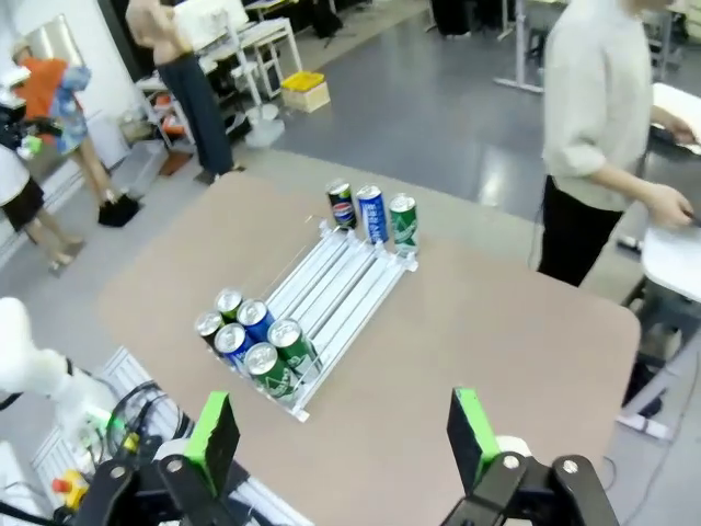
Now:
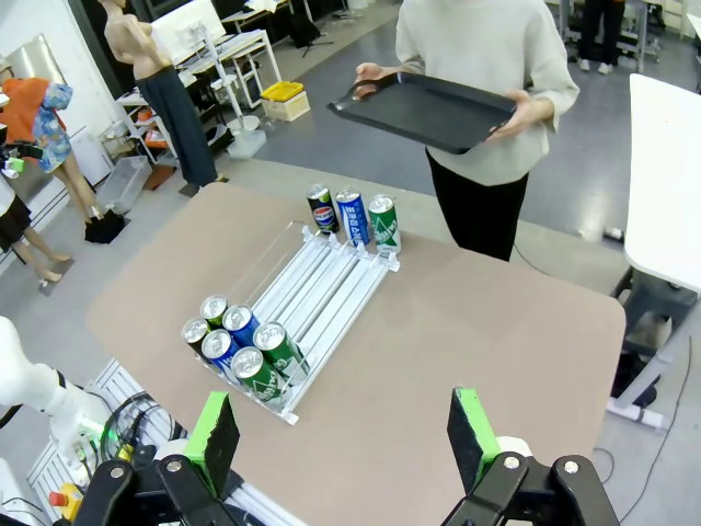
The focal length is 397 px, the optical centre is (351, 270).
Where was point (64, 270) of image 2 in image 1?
[75, 252]
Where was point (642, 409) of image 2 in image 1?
[646, 419]
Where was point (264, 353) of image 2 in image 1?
[278, 350]
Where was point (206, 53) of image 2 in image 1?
[228, 39]
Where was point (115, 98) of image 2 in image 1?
[134, 80]
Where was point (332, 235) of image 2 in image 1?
[350, 231]
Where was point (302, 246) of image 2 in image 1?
[320, 241]
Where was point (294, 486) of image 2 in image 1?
[301, 483]
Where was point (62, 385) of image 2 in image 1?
[70, 372]
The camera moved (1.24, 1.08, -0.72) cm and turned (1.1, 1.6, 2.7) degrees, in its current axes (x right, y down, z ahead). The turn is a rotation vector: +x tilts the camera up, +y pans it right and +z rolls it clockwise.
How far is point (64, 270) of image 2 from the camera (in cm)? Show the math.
Match in image 1: (75, 252)
Lens distortion: too large to triangulate
Depth by eye ≈ 270.7 cm
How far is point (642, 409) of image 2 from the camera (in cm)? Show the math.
Match in image 1: (646, 419)
Lens distortion: too large to triangulate
Depth by eye ≈ 124.2 cm
